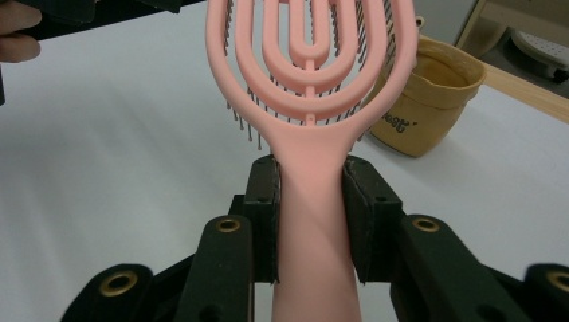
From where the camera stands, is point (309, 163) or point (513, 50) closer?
point (309, 163)

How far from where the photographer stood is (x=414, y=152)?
0.26 m

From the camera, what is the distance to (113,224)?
21.2cm

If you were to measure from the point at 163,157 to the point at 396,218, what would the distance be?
234 mm

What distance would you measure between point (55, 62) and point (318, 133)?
399 mm

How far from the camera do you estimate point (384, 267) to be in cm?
6.8

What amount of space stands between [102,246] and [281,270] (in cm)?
18.2

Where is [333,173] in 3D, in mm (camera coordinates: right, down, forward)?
(14, 4, 83)

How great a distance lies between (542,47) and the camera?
146.9 cm

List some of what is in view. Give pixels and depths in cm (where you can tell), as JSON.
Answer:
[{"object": "cup", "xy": [430, 101], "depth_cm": 22.2}, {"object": "brush", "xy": [313, 101]}]

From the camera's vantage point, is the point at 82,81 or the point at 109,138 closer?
the point at 109,138

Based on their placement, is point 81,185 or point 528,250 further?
point 81,185

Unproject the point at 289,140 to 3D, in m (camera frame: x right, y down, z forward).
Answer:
(0.002, -0.006, 0.085)

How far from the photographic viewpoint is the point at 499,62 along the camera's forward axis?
1.59 meters

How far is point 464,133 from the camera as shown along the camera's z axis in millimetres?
293

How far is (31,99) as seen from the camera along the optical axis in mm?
299

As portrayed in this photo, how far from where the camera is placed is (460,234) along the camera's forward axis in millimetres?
219

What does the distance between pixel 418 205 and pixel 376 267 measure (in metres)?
0.19
